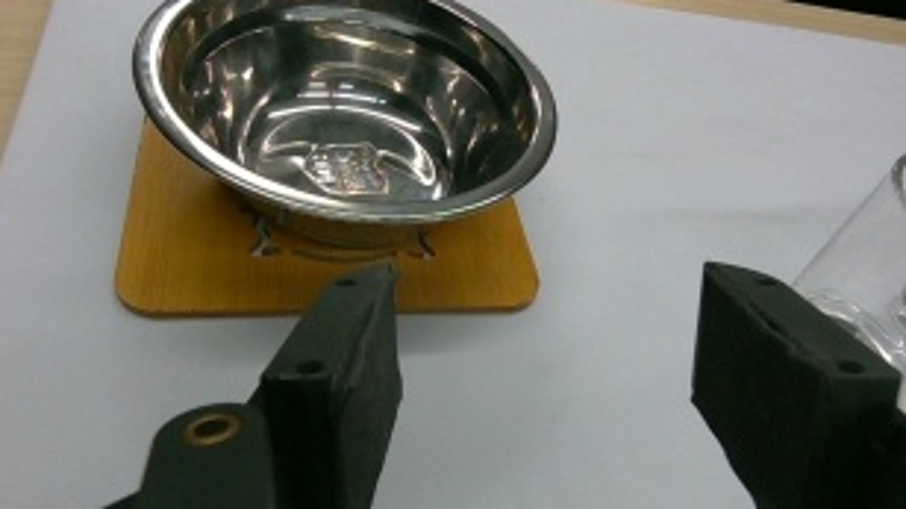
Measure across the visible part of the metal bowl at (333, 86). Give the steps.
Physical size ≈ 13.4 cm
Opposite edges: (132, 63), (554, 127)
Apparent size = √((554 - 132)² + (127 - 63)²) = 427 px
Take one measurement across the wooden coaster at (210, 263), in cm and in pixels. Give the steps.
Physical size ≈ 14.0 cm
Opposite edges: (128, 215), (531, 300)
Apparent size = √((531 - 128)² + (300 - 215)²) = 412 px
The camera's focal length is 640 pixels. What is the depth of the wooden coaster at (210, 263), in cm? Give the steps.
Depth = focal length · physical size / apparent size = 640 · 14.0 / 412 = 21.7 cm
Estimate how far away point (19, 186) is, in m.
0.210
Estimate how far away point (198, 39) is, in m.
0.219
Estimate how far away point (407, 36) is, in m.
0.261
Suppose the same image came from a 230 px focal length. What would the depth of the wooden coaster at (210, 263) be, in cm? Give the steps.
Depth = focal length · physical size / apparent size = 230 · 14.0 / 412 = 7.8 cm
